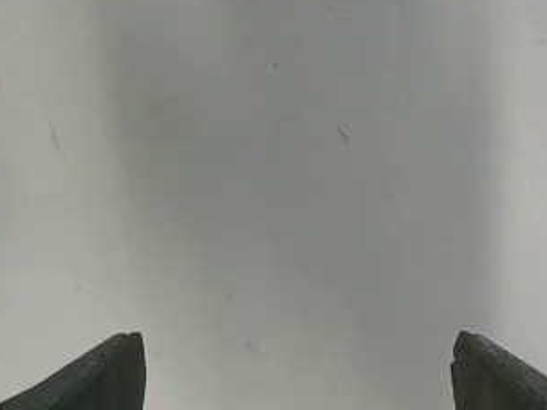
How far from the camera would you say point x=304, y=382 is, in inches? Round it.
10 in
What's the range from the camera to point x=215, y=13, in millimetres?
250 mm
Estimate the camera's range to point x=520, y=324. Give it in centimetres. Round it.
23 cm
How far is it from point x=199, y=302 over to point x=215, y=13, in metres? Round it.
0.11 m
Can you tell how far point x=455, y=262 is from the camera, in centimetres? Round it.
24 cm
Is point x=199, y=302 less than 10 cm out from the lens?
no
